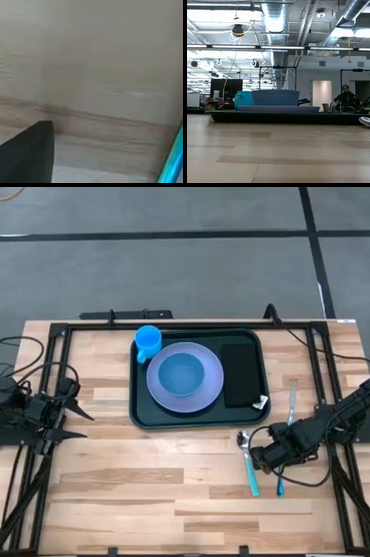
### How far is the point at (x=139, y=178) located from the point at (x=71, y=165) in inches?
Around 0.8 in

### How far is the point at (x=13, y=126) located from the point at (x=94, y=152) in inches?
Around 1.0 in

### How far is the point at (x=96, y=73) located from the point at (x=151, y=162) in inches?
Around 1.3 in

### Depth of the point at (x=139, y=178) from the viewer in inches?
Around 4.8 in

